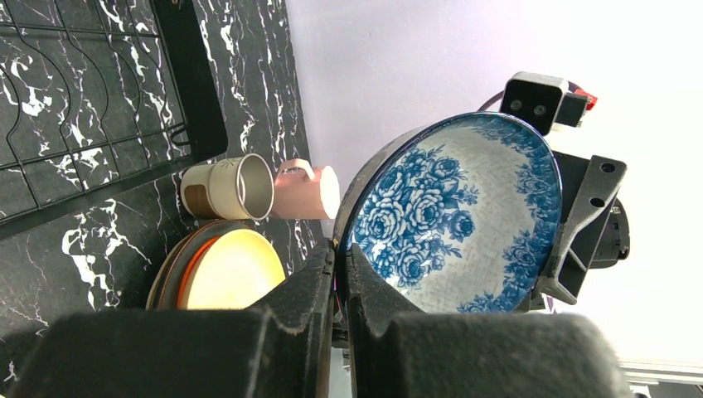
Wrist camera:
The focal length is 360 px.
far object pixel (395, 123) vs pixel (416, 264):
pixel (395, 123)
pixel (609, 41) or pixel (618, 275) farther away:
pixel (618, 275)
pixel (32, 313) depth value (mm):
263
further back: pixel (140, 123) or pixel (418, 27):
pixel (418, 27)
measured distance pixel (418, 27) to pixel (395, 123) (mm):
193
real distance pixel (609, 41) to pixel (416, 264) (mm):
702
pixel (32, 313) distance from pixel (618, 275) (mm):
934
